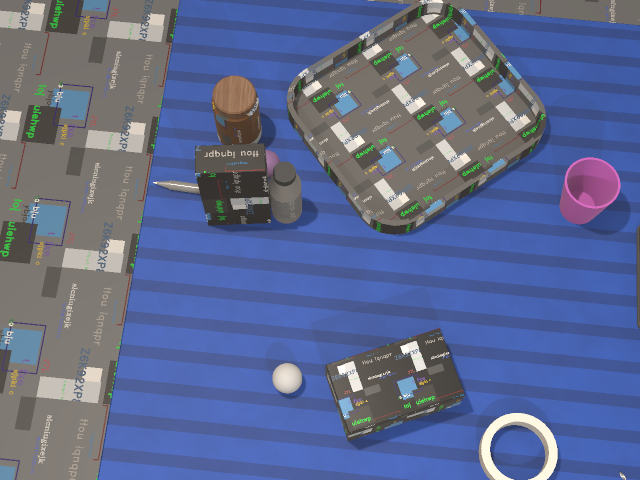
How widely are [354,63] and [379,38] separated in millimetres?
54

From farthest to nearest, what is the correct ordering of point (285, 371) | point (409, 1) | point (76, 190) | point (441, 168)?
point (409, 1) > point (76, 190) > point (441, 168) > point (285, 371)

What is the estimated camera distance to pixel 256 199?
4.830ft

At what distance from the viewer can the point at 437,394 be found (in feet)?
4.630

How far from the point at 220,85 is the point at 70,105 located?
1.076 metres

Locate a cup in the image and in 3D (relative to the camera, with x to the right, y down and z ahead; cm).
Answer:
[588, 189], at (38.0, -7.1, 156.0)

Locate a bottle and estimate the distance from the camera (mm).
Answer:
(285,193), 1462 mm

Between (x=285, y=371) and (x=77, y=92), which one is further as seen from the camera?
(x=77, y=92)

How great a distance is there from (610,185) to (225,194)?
52.5 centimetres

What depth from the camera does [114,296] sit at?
2.325 meters

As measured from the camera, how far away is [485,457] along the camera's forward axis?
1.419 meters

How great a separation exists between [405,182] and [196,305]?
34.4 centimetres

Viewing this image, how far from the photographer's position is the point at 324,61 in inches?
63.24

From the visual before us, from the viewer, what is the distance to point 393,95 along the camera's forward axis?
1.624 metres

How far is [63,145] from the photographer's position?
244.6 cm

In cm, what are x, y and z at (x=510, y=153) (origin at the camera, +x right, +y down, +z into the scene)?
(26.9, -12.2, 155.6)

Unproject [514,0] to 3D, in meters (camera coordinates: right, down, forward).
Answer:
(0.455, -0.560, 2.580)

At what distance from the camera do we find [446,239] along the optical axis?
1549 millimetres

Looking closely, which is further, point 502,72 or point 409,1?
point 409,1
